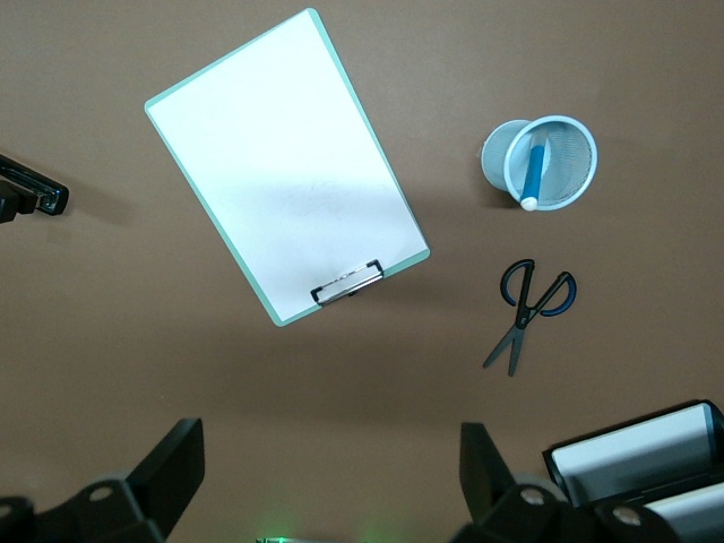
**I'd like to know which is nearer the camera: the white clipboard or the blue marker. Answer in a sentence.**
Looking at the white clipboard and the blue marker, what sits nearer the lens is the blue marker.

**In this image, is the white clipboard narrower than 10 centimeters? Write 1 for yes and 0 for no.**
0

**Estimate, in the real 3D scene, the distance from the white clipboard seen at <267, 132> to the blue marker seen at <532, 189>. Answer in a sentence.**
A straight line from the white clipboard seen at <267, 132> to the blue marker seen at <532, 189> would be 29.6 centimeters long.

